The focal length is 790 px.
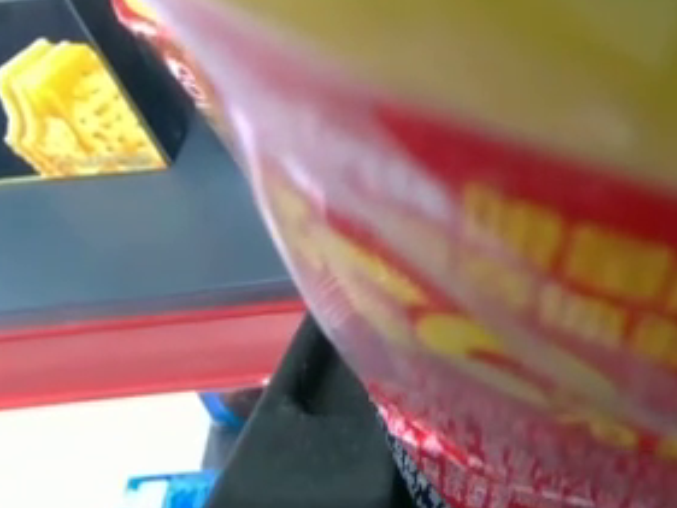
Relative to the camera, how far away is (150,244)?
1.274 feet

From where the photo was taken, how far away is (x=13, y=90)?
39.0 cm

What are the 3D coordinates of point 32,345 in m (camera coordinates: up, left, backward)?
(-0.040, 0.131, -0.384)

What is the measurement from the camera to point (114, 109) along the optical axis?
39.1 cm

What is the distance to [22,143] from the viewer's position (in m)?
0.416

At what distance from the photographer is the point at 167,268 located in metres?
0.376

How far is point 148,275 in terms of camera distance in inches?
14.83

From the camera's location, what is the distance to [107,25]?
364 mm

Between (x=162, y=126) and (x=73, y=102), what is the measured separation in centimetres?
4.0

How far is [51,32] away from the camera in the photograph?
361mm

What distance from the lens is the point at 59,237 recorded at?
40.7cm

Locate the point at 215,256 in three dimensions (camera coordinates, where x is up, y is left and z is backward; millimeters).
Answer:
(-1, 52, -371)

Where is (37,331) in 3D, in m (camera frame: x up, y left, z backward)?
(-0.033, 0.128, -0.381)
